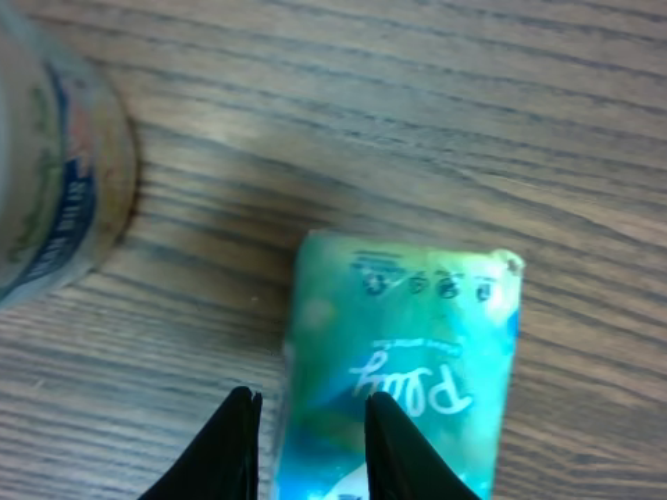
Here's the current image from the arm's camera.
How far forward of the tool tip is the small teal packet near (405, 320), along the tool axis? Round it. around 1 cm
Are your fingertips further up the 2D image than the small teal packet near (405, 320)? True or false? false
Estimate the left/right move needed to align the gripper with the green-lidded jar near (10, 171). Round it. 4 cm to the left
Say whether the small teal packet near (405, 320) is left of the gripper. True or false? false
